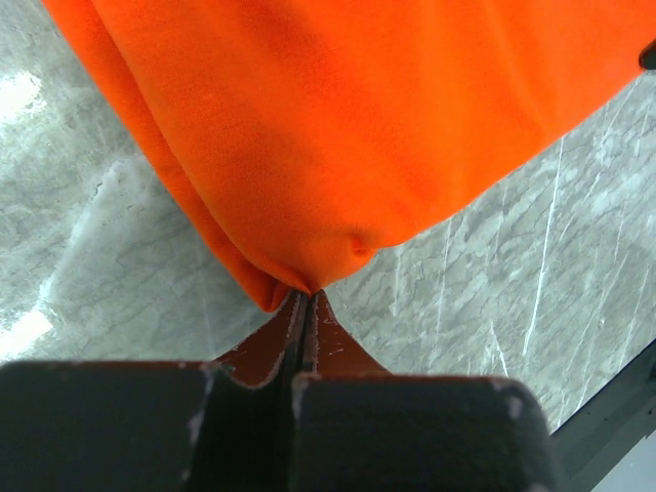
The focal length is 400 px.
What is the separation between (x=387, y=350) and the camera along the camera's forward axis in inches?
7.83

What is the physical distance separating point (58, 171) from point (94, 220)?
1.7 cm

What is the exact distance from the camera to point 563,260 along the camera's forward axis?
24.4 centimetres

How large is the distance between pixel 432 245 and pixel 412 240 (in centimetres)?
1.3

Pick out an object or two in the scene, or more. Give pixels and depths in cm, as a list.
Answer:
- t-shirt [338,123]: 13.7 cm

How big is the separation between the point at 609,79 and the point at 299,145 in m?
0.17

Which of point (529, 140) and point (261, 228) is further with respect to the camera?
point (529, 140)

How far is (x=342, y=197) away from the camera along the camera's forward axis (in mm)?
142

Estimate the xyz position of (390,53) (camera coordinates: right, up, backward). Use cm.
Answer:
(2.1, 6.6, -13.5)

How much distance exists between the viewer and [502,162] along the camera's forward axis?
0.18m

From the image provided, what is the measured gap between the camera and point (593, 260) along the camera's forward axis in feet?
0.85

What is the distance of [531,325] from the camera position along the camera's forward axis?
25.0 centimetres

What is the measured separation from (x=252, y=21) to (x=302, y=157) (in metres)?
0.04

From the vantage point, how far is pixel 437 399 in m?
0.03

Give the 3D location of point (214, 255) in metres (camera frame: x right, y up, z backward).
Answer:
(-0.040, -0.003, -0.144)

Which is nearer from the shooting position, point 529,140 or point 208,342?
point 208,342

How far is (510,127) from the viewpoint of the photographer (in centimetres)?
17.1

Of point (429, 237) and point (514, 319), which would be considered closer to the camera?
point (429, 237)
